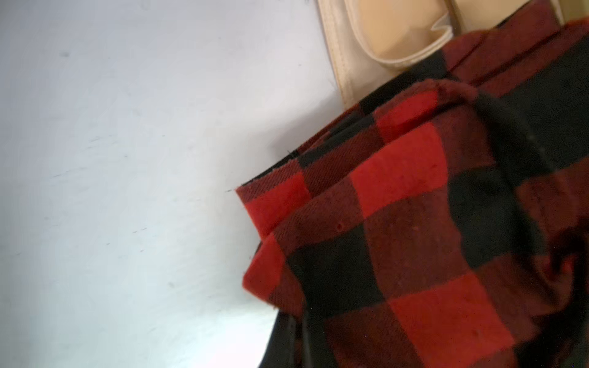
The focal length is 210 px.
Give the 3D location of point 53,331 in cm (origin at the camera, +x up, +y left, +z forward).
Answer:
(-7.6, 13.2, 11.3)

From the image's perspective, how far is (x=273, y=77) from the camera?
126 mm

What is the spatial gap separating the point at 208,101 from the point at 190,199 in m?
0.056

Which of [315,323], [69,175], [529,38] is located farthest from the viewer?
[69,175]

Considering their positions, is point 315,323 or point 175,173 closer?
point 315,323

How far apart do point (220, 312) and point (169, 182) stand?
2.98 inches

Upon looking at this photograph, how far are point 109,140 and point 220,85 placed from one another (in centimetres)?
7.2

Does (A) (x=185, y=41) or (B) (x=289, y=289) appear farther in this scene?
(A) (x=185, y=41)

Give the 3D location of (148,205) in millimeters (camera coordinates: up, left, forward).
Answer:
(-12, 85, 120)

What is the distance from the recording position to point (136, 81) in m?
0.125

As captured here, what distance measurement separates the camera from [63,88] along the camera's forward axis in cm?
12.3

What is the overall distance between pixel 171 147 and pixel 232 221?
0.181 ft

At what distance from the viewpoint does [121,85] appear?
0.124 meters

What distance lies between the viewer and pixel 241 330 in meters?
0.116

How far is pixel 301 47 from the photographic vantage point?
128mm

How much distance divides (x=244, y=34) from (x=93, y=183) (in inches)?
4.80

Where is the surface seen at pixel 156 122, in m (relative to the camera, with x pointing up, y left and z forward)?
(0.034, 0.082, 0.123)

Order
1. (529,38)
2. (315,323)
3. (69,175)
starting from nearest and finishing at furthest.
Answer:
(315,323) → (529,38) → (69,175)

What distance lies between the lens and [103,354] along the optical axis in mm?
113

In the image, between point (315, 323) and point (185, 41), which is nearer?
point (315, 323)

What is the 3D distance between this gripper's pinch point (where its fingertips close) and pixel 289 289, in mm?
19

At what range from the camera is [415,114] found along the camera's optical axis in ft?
0.309

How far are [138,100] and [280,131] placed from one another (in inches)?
3.43

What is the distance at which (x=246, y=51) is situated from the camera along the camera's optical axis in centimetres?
12.7

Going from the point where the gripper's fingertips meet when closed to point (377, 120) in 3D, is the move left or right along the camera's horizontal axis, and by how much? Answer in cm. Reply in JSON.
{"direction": "right", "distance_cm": 3.8}

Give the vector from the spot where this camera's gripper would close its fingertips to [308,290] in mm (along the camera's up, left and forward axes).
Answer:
(8, -5, -8)

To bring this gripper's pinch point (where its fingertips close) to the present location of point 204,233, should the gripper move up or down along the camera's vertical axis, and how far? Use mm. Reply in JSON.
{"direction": "up", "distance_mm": 23}
